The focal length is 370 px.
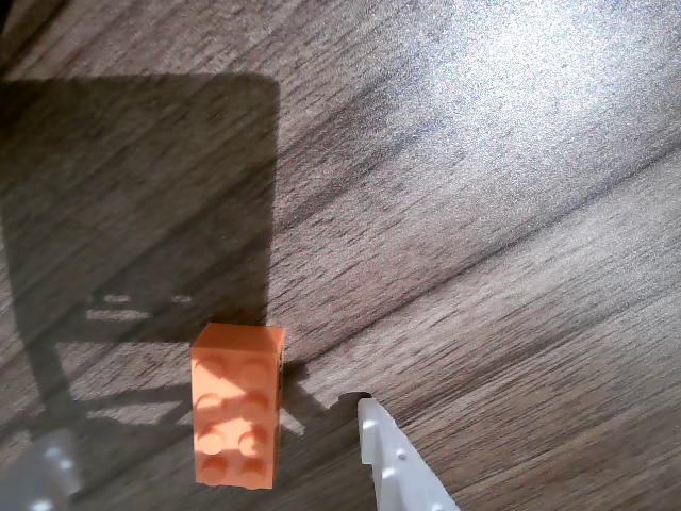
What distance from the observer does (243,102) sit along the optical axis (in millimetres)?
65

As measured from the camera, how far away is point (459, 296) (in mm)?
75

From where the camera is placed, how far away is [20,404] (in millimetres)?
89

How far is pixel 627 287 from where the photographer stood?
0.240 ft

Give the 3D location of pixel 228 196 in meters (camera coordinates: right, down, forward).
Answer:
(-0.016, -0.016, 0.071)

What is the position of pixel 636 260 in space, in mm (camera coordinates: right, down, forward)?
(63, -4, 71)

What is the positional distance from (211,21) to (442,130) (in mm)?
43

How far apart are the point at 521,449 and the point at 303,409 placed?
52mm

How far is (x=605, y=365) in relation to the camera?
0.079 meters

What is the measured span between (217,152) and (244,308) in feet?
0.102

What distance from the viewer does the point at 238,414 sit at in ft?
0.244

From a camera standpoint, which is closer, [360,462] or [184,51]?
[184,51]

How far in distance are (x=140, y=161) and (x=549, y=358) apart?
9.1 centimetres

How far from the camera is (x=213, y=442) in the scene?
2.96 inches

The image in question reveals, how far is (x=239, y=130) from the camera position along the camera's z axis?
0.219 ft

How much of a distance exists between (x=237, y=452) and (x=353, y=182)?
0.060 m

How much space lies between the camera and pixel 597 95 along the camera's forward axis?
62 mm

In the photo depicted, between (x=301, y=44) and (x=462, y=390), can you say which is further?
(x=462, y=390)

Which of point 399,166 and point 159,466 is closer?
point 399,166

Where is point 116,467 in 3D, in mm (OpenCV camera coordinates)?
(-49, 48, 94)

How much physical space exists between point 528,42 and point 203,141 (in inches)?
2.26
